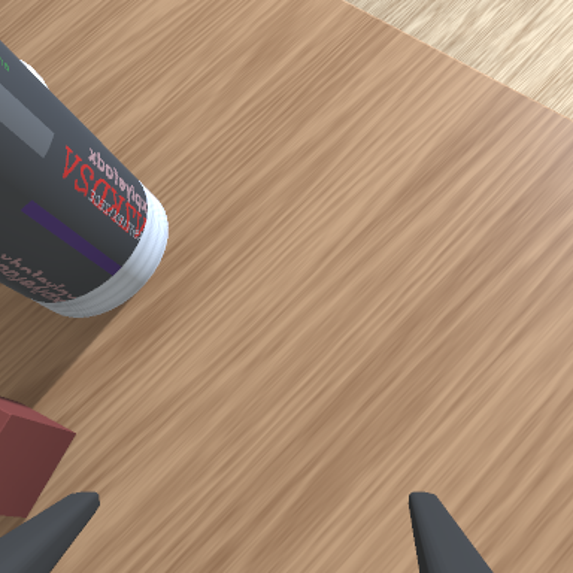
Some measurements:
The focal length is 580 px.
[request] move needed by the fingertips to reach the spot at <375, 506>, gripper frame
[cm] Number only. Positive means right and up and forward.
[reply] 2.8, -2.4, 4.0
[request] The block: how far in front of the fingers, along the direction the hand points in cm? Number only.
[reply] 5.7
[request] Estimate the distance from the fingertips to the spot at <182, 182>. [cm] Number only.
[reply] 15.7
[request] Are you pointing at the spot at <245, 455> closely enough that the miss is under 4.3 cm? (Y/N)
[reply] Y.
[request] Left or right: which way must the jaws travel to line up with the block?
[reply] left
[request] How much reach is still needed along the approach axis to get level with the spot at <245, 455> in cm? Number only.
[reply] 5.8
